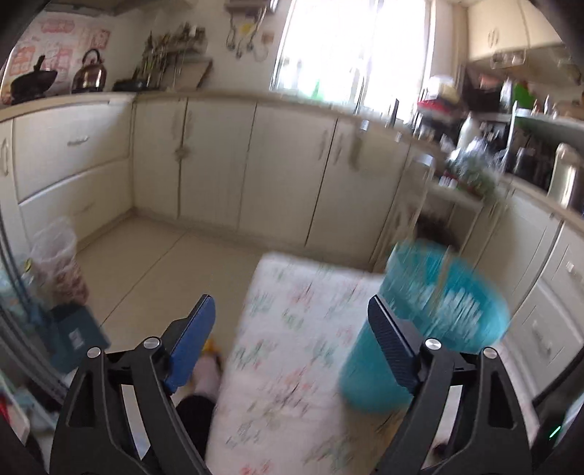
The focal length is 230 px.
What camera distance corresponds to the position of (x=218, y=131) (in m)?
0.98

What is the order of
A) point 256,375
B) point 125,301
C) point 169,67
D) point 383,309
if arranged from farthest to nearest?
1. point 169,67
2. point 125,301
3. point 256,375
4. point 383,309

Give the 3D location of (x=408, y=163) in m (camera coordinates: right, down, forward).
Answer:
(0.589, -0.369, 0.958)

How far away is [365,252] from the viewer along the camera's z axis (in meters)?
1.21

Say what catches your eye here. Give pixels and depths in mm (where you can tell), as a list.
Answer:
- tiled floor (153, 262): 956 mm
- plastic bag (58, 255)

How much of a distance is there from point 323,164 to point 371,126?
29.2 cm

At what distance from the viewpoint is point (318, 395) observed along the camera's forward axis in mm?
206

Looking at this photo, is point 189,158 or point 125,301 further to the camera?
point 189,158

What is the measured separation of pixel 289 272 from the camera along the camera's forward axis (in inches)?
15.61

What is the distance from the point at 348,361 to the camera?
0.701ft

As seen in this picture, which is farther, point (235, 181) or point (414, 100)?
point (414, 100)

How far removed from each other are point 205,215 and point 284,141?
59.8 centimetres

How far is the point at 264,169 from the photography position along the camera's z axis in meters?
1.06

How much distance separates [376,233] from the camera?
114.9cm

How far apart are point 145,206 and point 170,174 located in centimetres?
32.0

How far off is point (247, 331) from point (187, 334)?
0.20 metres

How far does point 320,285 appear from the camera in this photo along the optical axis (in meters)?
0.38

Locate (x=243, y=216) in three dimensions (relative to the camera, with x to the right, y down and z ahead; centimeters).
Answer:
(-24.8, -11.6, 118.9)
